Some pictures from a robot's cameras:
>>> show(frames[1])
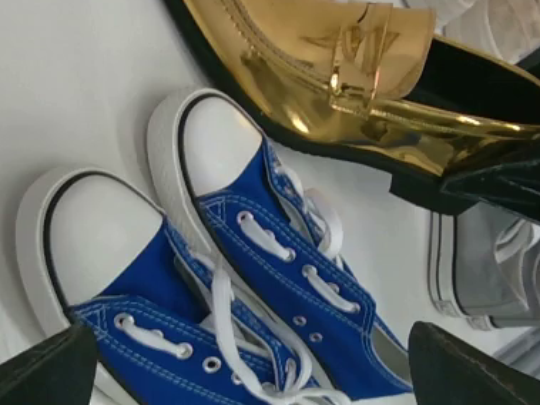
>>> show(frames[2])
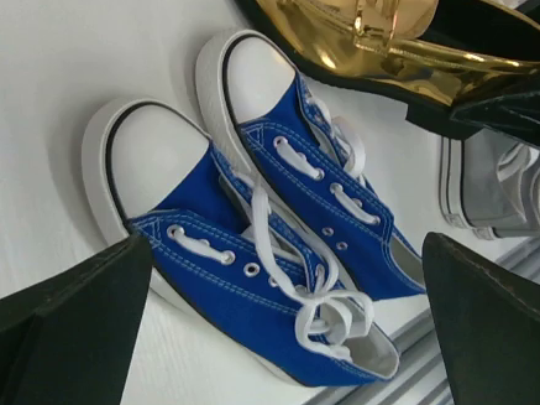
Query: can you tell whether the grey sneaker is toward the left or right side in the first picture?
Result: right
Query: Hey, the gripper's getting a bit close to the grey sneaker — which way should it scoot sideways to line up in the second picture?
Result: right
